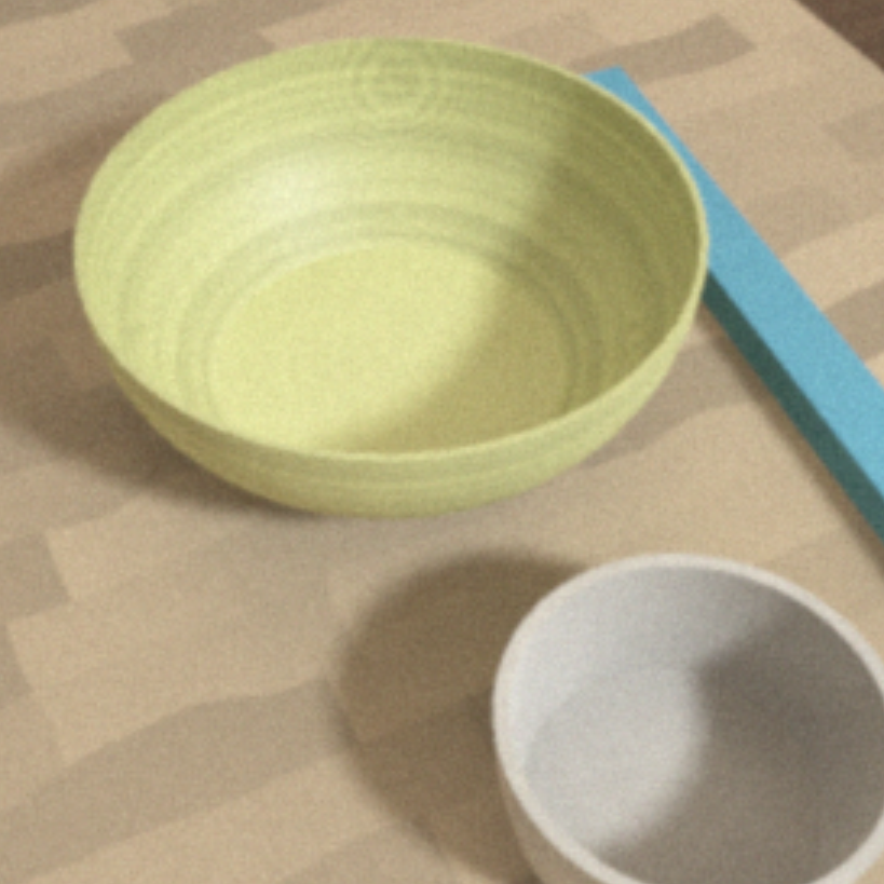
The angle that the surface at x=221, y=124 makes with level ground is 79 deg.
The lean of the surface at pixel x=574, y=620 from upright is 7 deg.
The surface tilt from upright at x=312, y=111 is 17 deg.
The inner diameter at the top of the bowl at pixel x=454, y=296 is 12.3 centimetres.
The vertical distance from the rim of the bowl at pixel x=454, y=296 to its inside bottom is 4.1 centimetres.
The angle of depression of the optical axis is 49 deg.
